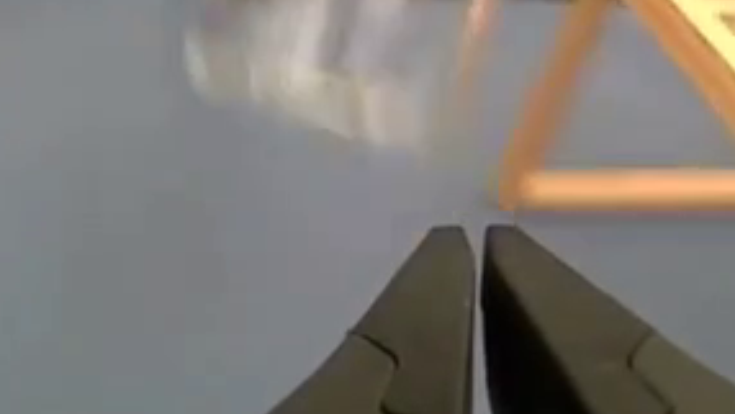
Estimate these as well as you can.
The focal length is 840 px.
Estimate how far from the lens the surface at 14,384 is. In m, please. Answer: About 0.330m
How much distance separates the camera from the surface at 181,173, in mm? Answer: About 429mm
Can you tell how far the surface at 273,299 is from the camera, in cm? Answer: About 38.9cm
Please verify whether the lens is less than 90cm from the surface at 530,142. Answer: Yes
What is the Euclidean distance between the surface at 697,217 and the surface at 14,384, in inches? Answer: About 15.3in
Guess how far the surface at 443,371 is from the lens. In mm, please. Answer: About 70mm
